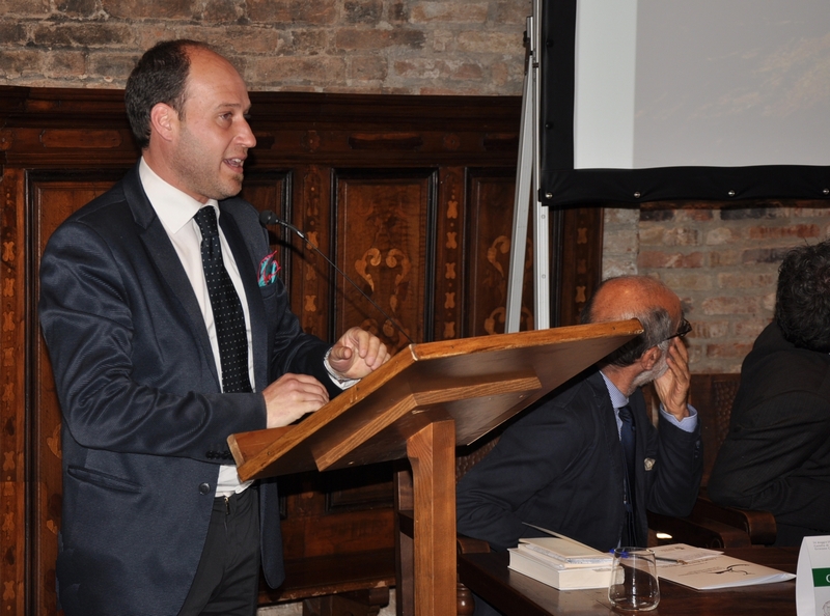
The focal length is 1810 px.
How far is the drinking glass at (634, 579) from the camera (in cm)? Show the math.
Edge pixels: (634, 547), (634, 611)
Physical span ~ 8.8 cm
Apparent span = 611 - 547 = 64 px
Depth = focal length * physical span / apparent span = 1810 * 8.8 / 64 = 248.9 cm
